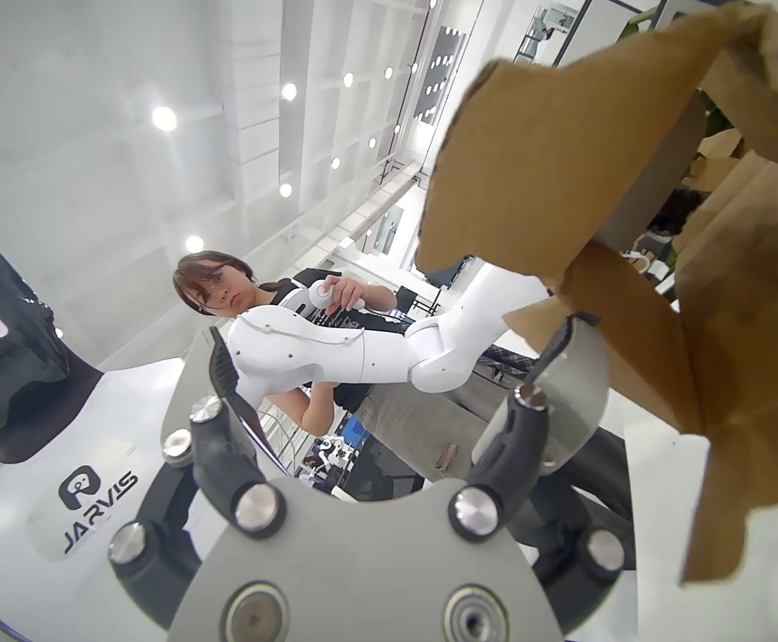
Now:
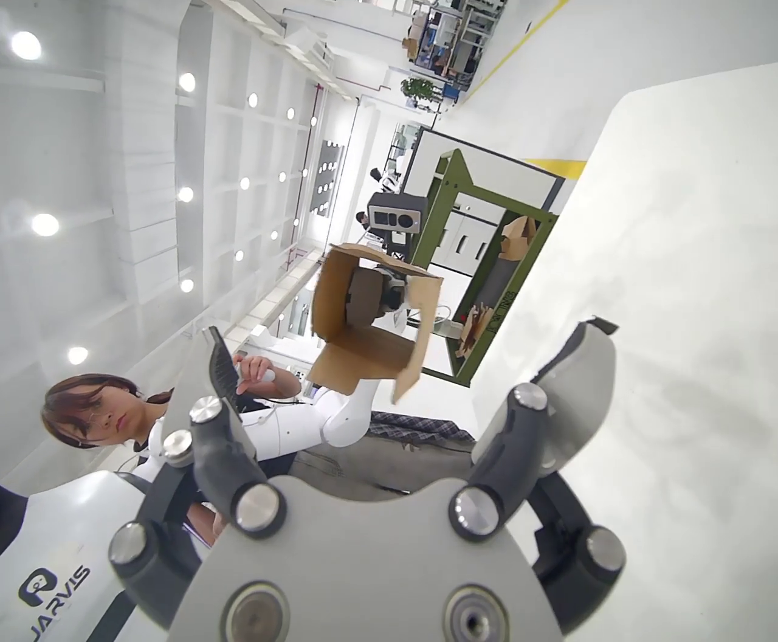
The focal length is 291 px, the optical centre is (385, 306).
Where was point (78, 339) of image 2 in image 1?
[194, 230]
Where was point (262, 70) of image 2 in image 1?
out of view
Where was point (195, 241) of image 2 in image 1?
[296, 144]
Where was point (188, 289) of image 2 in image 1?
[286, 194]
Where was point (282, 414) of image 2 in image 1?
[370, 341]
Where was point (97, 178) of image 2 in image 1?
[208, 70]
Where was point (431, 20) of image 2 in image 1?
out of view
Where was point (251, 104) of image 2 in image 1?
out of view
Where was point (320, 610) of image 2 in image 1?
on the gripper
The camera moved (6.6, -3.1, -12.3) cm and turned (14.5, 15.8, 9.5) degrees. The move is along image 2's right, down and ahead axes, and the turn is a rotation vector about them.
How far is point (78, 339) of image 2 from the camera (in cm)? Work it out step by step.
Match in image 1: (194, 230)
Lens distortion: too large to triangulate
Estimated depth ≈ 304.7 cm
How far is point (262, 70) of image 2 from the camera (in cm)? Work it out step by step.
Match in image 1: out of view, so can't triangulate
Estimated depth ≈ 427.4 cm
